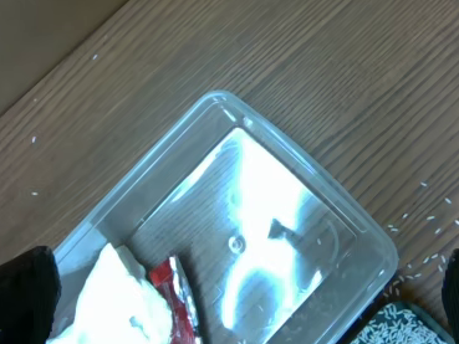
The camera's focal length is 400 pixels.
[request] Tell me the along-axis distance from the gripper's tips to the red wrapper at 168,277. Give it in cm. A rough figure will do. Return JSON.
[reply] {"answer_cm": 19}
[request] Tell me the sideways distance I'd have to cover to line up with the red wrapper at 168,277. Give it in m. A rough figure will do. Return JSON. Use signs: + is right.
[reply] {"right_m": -0.07}
